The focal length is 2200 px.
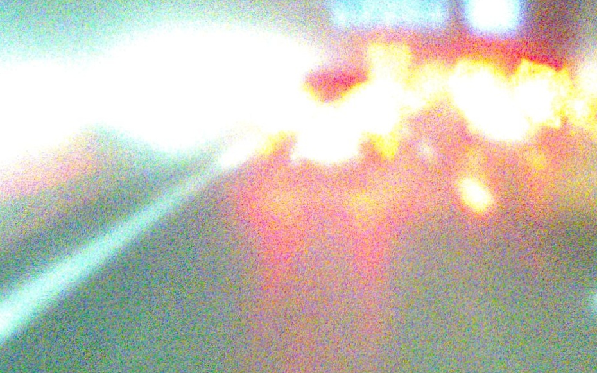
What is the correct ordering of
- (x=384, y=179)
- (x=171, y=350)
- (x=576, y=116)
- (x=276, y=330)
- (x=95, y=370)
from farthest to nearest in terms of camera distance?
(x=576, y=116) → (x=384, y=179) → (x=276, y=330) → (x=171, y=350) → (x=95, y=370)

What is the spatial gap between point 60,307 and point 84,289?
1.49 m

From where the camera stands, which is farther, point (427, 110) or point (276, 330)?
point (427, 110)

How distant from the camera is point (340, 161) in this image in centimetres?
2932

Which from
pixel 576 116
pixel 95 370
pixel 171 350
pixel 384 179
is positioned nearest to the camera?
pixel 95 370

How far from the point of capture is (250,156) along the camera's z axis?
2934 centimetres

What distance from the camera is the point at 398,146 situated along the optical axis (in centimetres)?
2955

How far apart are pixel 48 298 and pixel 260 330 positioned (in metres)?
2.59

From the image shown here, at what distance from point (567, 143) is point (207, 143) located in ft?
67.6

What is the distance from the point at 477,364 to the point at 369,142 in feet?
57.9

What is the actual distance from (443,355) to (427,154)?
1745cm

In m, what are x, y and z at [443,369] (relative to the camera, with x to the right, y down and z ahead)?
(0.78, 0.98, 11.92)

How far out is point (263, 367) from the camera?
38.2 ft

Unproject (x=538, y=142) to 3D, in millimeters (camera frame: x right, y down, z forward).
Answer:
(5351, -960, 48863)

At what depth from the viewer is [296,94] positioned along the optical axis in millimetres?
29533

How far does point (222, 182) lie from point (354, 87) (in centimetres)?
220

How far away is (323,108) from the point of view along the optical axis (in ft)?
96.9

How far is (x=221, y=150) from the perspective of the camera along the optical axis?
29543 mm

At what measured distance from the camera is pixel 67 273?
17.1 metres

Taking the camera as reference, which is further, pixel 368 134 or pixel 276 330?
pixel 368 134

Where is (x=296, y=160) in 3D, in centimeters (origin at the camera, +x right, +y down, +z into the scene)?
(-2, -34, 2959)

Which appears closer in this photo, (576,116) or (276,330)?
(276,330)

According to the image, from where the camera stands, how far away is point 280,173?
29570 millimetres
